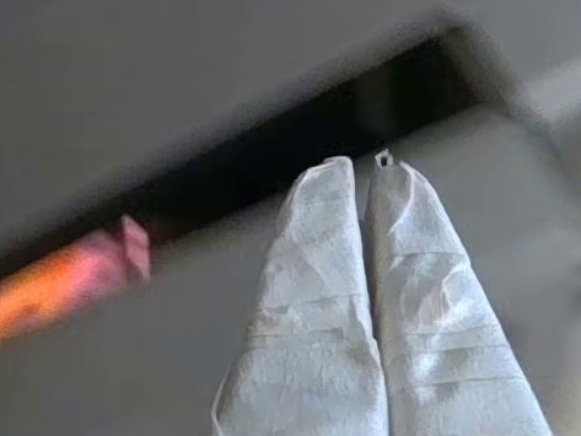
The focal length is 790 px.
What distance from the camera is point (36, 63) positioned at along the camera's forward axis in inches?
6.76

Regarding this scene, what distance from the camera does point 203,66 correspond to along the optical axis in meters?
0.164

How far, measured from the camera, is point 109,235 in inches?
6.27

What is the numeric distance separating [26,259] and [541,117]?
104 millimetres

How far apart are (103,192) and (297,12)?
0.178ft

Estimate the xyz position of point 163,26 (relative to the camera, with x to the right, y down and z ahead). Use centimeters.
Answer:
(-2.7, -4.1, 16.9)

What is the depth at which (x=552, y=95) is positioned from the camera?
14.8cm

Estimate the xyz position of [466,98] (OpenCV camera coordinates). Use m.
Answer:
(0.034, -0.023, 0.154)

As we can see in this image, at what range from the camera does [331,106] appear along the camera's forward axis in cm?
15.9

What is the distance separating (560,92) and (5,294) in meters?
0.115

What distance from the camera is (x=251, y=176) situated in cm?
16.0

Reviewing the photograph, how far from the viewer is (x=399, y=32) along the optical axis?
15.9cm

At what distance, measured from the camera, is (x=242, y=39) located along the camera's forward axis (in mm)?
165

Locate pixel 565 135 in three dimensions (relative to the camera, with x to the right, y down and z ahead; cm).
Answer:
(5.3, -1.6, 15.3)

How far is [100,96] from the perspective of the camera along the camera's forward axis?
0.166 m
